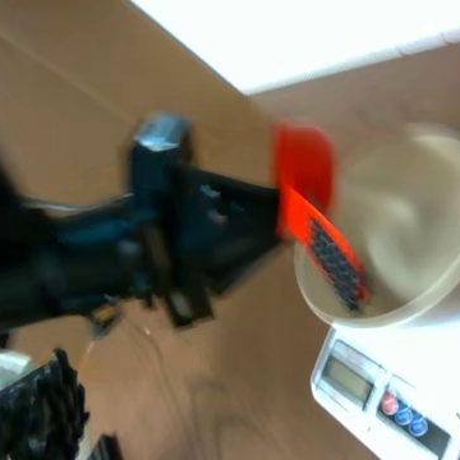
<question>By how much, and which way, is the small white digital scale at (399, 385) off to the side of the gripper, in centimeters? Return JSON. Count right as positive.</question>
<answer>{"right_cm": 10.2}</answer>
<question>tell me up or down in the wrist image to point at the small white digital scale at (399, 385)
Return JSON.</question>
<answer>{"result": "down"}</answer>
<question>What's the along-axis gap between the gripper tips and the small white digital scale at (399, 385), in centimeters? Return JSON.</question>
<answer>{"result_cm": 17.6}</answer>
